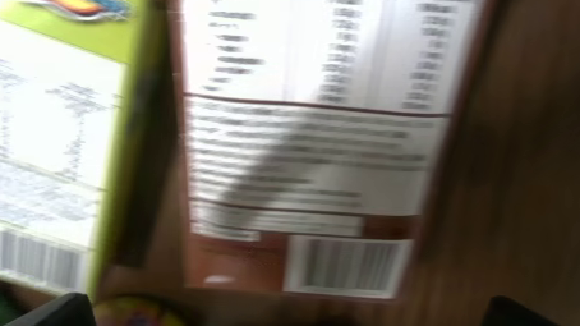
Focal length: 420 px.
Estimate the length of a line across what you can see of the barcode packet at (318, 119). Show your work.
Actual size ~ 7.2 cm
Opposite edges: (182, 119), (450, 119)
Size in pixels = 450 - 182 = 268 px
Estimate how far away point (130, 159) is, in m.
0.14
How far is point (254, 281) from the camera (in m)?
0.14
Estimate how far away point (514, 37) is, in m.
0.12
